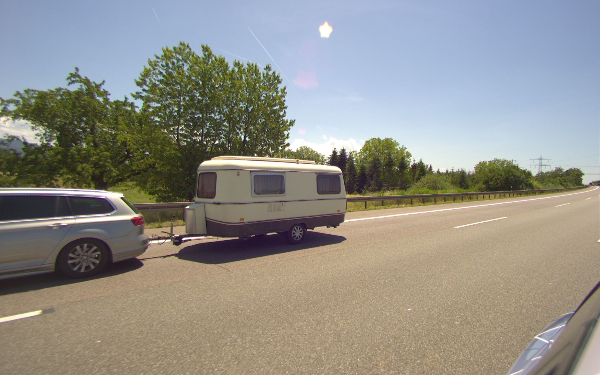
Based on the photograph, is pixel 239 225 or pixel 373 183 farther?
pixel 373 183

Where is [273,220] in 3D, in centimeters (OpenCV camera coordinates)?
(-53, 83, 738)

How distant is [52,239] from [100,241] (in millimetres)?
638

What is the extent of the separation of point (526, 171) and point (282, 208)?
71.1 m

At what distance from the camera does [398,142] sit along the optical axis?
68.8 metres

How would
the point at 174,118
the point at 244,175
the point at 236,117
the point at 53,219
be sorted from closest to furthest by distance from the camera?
the point at 53,219 < the point at 244,175 < the point at 174,118 < the point at 236,117

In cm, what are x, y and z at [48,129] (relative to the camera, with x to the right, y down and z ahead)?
(-1375, -289, 1724)

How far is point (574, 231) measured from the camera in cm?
985

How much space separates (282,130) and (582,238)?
13.8m

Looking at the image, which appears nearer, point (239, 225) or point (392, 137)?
point (239, 225)

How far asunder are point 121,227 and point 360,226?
25.9 ft

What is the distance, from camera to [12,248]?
14.5 ft

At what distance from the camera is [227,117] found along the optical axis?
1682 centimetres

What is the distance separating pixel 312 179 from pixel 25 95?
20.1 metres

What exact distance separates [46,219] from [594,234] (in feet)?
44.7

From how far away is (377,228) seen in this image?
35.2ft

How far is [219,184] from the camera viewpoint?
7.57m

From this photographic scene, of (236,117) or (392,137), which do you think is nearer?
(236,117)

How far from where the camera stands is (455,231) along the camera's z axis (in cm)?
1003

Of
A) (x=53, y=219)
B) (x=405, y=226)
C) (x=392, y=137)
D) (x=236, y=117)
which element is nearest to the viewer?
(x=53, y=219)

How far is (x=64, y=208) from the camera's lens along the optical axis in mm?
4955

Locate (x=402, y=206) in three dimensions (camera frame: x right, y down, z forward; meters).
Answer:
(7.30, 1.46, 21.24)

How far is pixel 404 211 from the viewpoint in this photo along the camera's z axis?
58.2 feet
